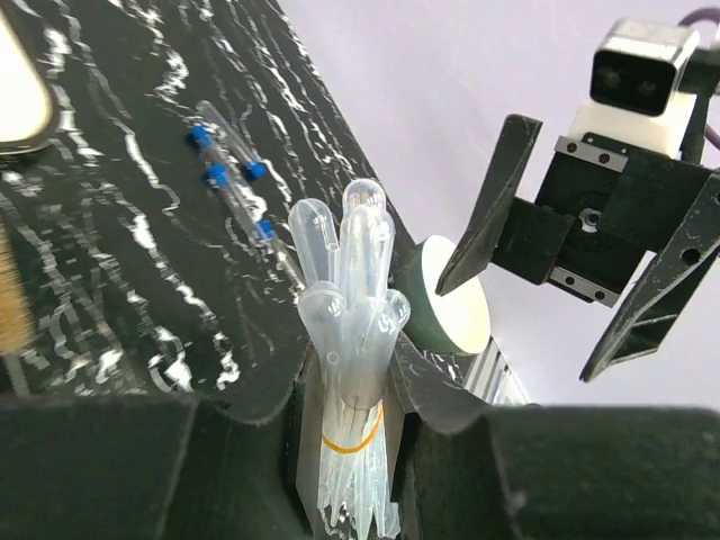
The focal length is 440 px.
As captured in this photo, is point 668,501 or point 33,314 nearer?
point 668,501

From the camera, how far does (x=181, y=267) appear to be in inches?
13.63

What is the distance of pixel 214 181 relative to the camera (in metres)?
0.40

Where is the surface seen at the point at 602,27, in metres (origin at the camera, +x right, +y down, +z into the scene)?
(0.292, -0.299, 0.526)

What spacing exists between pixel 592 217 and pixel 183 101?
0.36 meters

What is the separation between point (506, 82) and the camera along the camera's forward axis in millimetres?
593

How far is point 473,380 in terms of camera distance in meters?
0.65

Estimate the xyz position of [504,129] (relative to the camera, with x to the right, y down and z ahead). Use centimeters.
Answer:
(8.9, -9.0, 27.2)

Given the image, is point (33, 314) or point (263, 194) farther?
point (263, 194)

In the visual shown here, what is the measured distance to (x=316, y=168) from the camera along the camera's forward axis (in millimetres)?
537

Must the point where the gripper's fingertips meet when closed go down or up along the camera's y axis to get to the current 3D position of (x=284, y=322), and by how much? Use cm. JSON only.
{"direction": "down", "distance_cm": 2.5}

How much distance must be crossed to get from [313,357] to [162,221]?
0.29 metres

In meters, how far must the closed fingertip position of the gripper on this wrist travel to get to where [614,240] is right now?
0.20

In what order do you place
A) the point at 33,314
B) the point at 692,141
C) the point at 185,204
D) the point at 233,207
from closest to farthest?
the point at 33,314 → the point at 692,141 → the point at 185,204 → the point at 233,207

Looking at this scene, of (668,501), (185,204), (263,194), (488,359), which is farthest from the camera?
(488,359)

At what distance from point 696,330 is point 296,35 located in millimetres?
707

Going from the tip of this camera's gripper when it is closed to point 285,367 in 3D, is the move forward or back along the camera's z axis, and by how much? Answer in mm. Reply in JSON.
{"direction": "back", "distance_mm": 51}

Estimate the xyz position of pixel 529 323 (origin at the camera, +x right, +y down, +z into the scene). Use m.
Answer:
(0.279, 0.082, 0.727)

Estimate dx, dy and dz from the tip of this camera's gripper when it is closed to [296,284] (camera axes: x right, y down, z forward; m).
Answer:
(-0.063, -0.009, 0.290)

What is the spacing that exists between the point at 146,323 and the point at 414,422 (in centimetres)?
29.0

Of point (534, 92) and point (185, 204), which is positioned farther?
point (534, 92)

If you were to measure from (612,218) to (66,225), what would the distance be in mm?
346

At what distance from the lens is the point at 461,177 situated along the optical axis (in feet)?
2.20

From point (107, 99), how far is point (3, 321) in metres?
0.20

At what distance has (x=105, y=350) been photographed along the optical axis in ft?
0.92

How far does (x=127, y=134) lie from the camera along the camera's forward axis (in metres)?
0.35

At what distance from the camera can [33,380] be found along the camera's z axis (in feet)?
0.81
